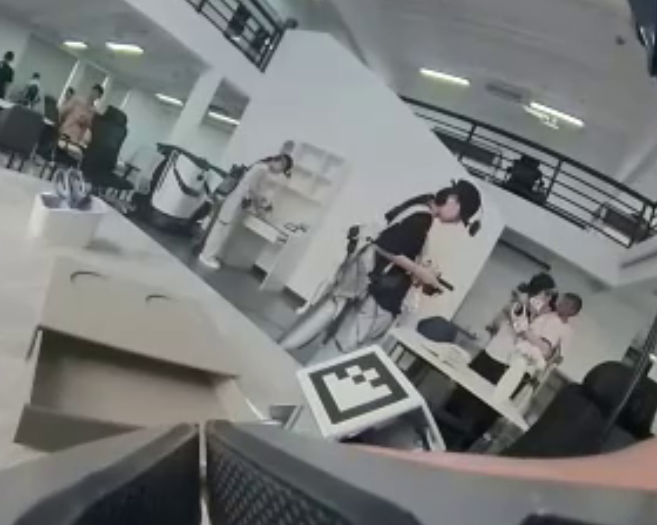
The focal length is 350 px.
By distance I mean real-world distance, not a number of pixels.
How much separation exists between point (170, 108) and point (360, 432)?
6609 mm

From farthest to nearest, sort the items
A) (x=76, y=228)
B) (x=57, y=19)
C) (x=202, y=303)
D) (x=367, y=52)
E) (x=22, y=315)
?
(x=367, y=52) → (x=57, y=19) → (x=202, y=303) → (x=76, y=228) → (x=22, y=315)

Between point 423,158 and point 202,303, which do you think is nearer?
point 202,303

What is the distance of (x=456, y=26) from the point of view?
617.0 cm

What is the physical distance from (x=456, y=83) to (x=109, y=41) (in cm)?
724.2

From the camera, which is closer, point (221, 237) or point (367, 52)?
point (221, 237)

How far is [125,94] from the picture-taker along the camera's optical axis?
5079 mm

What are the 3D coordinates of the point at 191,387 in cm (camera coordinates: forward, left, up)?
(39.4, 15.7, -15.6)

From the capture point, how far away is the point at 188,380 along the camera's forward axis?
0.403m

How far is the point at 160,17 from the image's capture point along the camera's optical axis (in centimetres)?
323.9

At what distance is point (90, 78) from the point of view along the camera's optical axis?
14.905 feet

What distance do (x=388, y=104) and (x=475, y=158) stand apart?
2.093m

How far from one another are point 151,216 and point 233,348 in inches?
153.01

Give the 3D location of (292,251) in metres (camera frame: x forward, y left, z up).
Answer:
(4.232, 0.420, 0.123)

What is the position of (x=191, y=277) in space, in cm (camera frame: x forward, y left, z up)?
(78.5, 31.6, -3.9)

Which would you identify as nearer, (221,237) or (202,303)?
(202,303)

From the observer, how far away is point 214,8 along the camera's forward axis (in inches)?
153.56

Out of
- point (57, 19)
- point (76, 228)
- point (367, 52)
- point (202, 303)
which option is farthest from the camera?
point (367, 52)

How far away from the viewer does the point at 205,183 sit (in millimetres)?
4290

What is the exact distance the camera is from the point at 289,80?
4679 mm

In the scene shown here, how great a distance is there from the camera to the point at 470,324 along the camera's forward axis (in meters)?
5.651

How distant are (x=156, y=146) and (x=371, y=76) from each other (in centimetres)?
284.7

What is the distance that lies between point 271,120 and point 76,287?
4.838 m
